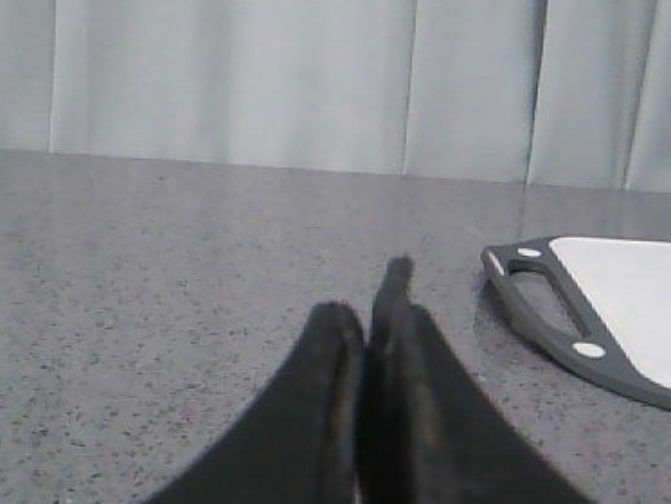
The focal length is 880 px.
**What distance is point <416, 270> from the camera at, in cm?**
approximately 55.9 centimetres

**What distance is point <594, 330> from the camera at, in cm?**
approximately 46.5 centimetres

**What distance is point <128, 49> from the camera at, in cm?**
approximately 76.8 centimetres

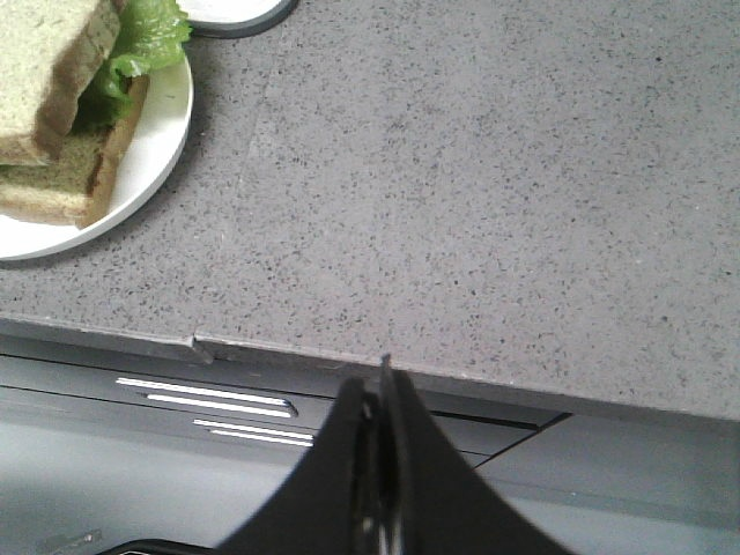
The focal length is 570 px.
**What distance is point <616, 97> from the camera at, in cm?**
approximately 34.3 centimetres

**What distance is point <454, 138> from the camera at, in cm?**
approximately 33.3 centimetres

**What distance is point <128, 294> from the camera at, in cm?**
approximately 29.5 centimetres

